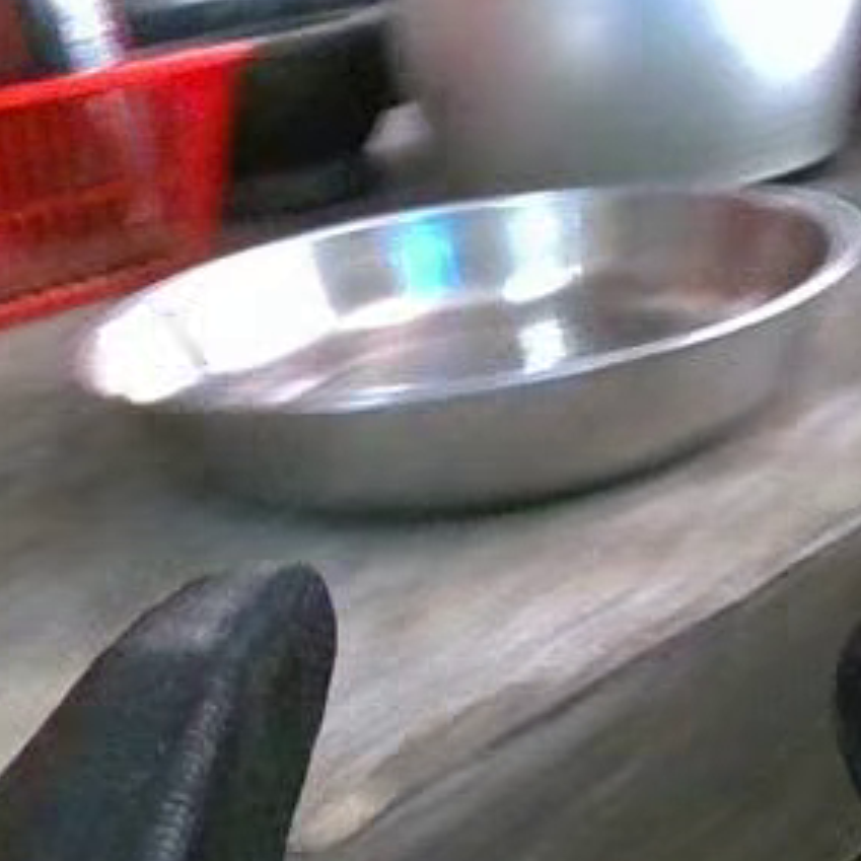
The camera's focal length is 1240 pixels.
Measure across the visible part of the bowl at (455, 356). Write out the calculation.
Actual span: about 15.4 cm
Opposite edges: (115, 404), (820, 306)
Span in pixels = sqrt((820 - 115)^2 + (404 - 306)^2) = 712 px
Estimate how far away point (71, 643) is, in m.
0.234
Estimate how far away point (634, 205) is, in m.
0.346
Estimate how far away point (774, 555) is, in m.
0.233
